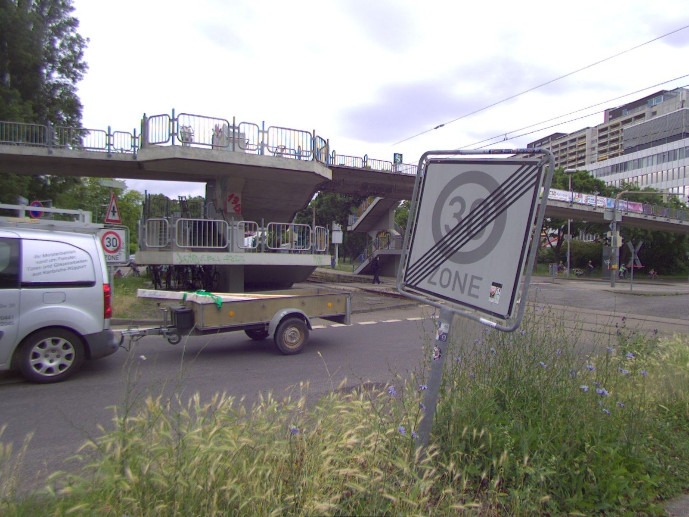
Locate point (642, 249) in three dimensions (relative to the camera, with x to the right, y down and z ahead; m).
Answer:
(38.14, -1.11, 53.41)

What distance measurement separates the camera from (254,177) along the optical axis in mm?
15034

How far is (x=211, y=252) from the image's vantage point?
485 inches

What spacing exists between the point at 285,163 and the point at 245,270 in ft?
14.6

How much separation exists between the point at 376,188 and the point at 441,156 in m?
23.6

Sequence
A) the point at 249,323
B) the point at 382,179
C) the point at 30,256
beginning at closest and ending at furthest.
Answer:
the point at 30,256 < the point at 249,323 < the point at 382,179

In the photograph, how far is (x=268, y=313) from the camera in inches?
261

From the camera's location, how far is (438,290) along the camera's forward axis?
251 centimetres

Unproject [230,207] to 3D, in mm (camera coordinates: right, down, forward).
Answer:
(-4075, -1735, 15263)

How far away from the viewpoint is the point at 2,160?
61.0 ft

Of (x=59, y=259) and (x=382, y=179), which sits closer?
(x=59, y=259)

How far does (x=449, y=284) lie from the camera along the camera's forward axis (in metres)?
2.46

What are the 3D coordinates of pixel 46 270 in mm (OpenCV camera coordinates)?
(-3399, 137, 4908)

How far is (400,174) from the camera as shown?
2414 cm

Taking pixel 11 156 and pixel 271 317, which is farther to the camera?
pixel 11 156

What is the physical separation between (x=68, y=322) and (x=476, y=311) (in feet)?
32.1

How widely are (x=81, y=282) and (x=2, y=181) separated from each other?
3883 cm

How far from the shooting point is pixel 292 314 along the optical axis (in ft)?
22.4

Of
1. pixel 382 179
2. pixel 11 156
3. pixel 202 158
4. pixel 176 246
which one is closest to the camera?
pixel 202 158

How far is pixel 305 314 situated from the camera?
23.0ft

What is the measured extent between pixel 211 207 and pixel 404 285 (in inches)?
672

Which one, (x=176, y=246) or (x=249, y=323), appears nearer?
(x=249, y=323)

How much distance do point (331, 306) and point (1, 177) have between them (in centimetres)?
3918
